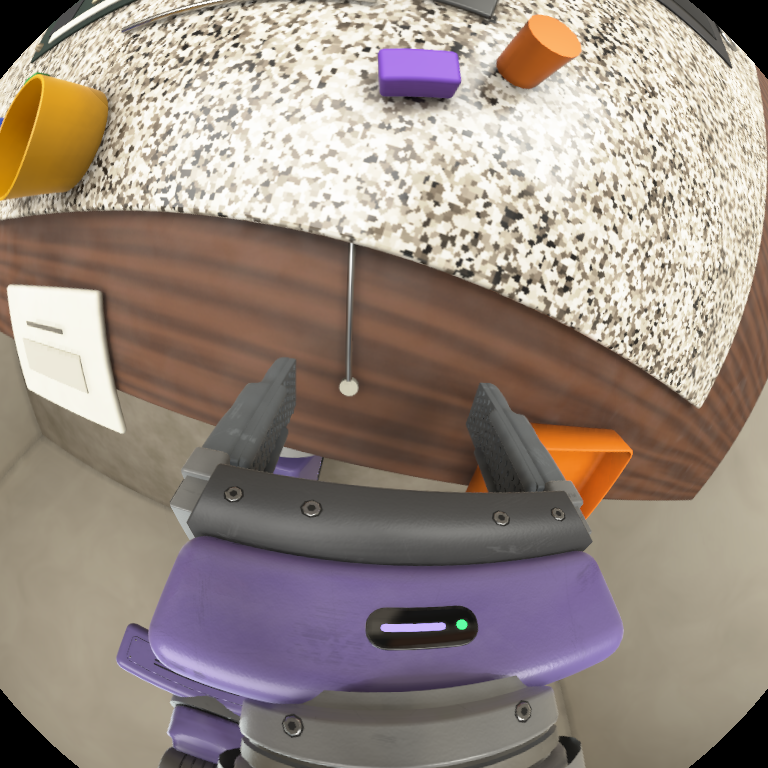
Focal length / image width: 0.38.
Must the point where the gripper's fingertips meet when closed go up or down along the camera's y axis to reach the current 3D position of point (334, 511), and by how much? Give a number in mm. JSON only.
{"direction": "down", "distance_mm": 22}

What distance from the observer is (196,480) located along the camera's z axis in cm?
6.7

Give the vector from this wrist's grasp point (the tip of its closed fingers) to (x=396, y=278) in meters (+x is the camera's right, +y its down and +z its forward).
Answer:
(0.006, -0.065, 0.007)

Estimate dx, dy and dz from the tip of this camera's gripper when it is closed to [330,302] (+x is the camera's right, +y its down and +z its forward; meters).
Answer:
(-0.033, -0.053, 0.013)

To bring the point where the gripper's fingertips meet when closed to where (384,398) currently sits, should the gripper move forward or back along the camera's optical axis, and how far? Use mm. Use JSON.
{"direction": "forward", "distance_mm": 44}

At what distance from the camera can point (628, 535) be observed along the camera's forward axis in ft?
3.66

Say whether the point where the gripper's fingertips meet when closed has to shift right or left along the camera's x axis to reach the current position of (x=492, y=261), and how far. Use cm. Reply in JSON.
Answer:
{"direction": "right", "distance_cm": 5.7}

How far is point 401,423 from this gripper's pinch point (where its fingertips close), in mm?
60

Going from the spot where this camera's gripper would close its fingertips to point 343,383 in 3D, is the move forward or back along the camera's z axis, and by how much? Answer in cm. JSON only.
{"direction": "forward", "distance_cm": 3.4}

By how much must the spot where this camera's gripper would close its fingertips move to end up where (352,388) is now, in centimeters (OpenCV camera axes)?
(-2.2, -0.2, 3.6)

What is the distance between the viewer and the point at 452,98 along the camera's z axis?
0.10m

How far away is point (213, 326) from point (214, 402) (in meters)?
0.06

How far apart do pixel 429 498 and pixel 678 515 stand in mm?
1790

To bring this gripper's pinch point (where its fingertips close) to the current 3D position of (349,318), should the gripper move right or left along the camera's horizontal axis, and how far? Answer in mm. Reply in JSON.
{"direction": "left", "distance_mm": 21}

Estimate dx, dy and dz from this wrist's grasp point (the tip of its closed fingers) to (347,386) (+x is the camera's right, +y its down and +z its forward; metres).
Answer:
(-0.025, -0.003, 0.035)

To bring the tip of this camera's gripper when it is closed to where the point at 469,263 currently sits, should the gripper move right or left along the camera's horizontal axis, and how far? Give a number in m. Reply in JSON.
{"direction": "right", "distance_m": 0.044}

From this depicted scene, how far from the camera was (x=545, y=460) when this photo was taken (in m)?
0.10

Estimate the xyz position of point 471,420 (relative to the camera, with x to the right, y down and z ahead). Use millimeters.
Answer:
(48, 20, 155)

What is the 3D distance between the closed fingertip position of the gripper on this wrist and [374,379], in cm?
3.9

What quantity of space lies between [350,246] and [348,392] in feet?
0.30
